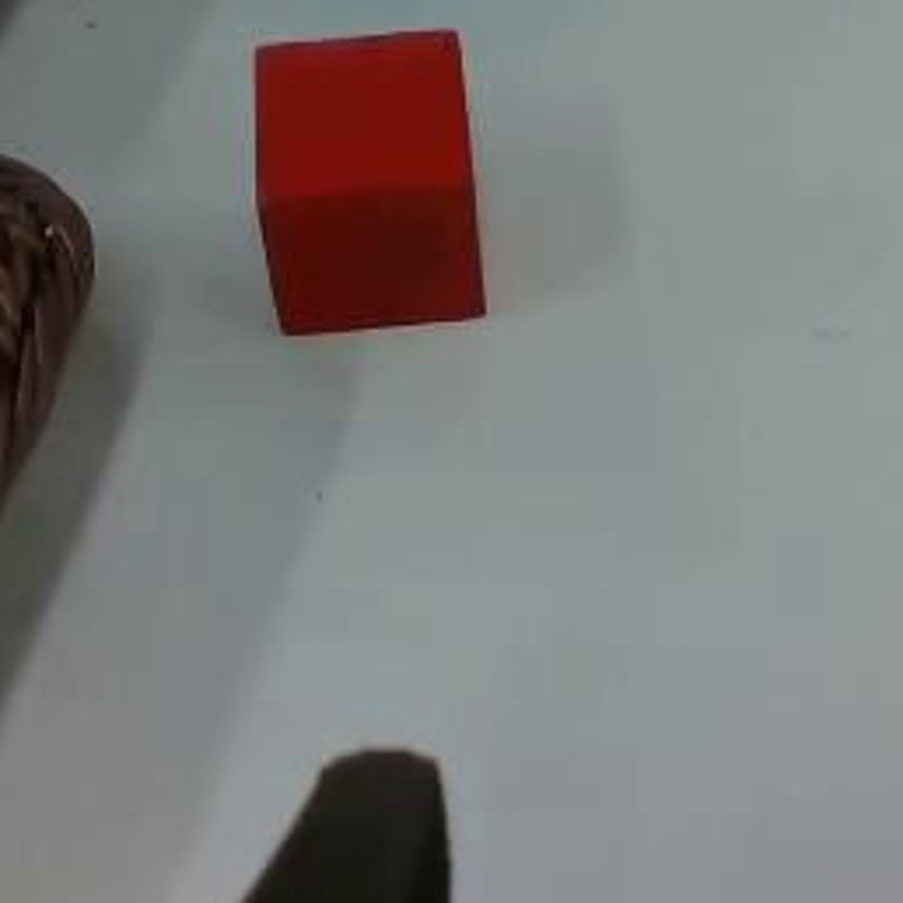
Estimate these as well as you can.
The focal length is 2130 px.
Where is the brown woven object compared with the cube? The brown woven object is to the left of the cube, at the edge of the view.
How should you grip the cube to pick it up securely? Close your fingers on two opposite flat sides of it, then lift straight up.
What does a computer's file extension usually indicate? The type of file.
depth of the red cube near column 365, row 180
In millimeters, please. ~463 mm
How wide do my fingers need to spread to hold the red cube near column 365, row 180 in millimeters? ~48 mm
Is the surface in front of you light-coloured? Yes, it is.
